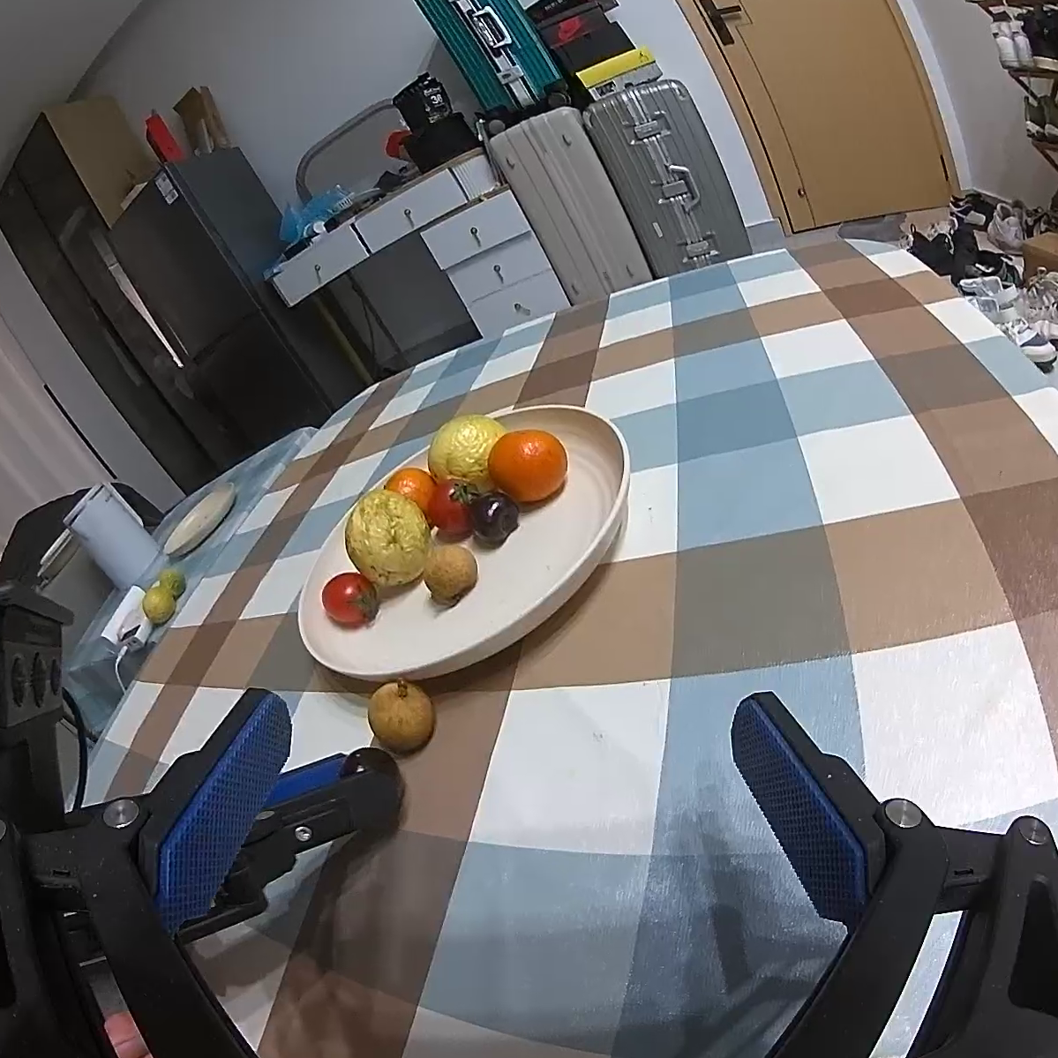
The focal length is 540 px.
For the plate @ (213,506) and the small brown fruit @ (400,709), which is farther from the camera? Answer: the plate
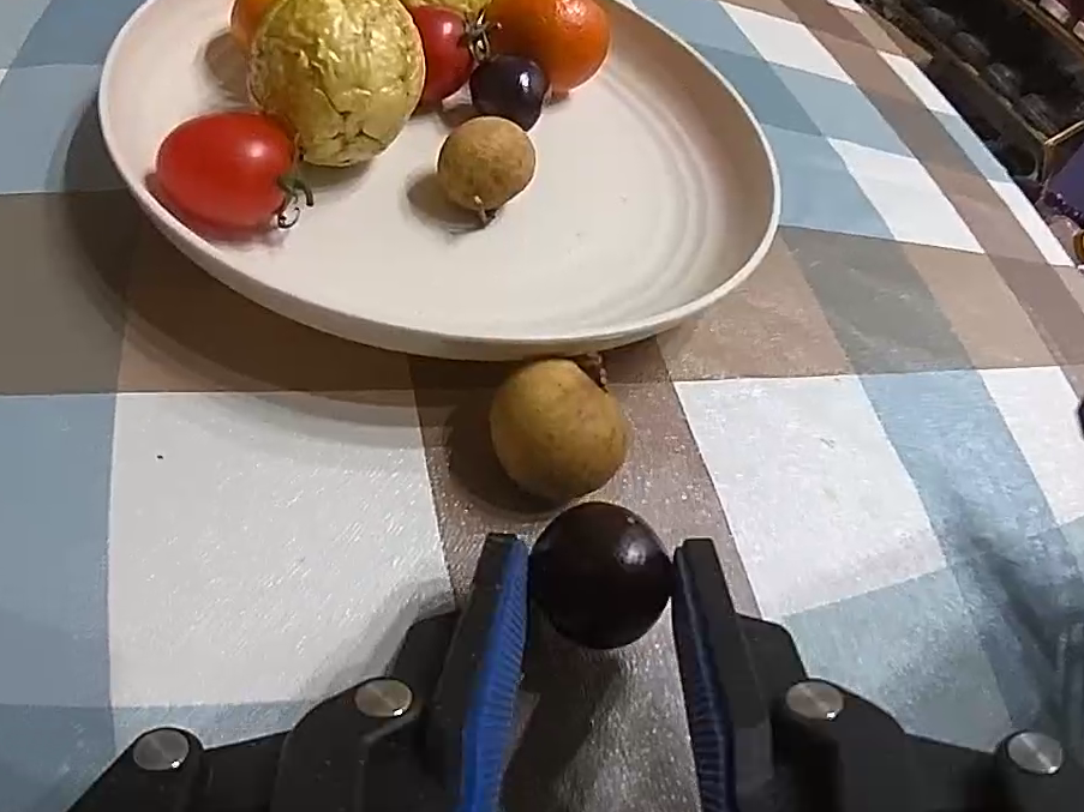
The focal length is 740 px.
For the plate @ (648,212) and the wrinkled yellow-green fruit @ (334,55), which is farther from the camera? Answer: the plate
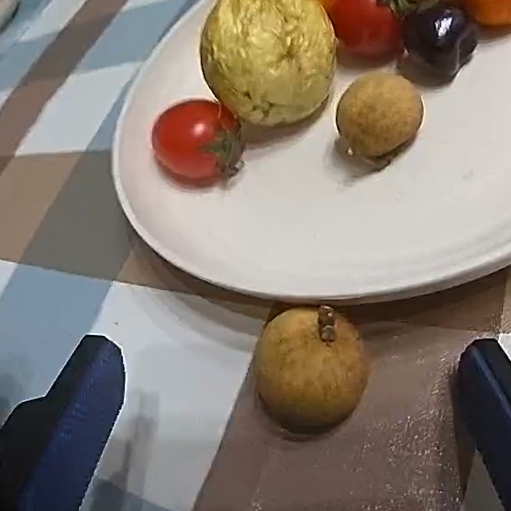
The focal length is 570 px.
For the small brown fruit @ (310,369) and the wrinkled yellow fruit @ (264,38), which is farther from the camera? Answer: the wrinkled yellow fruit
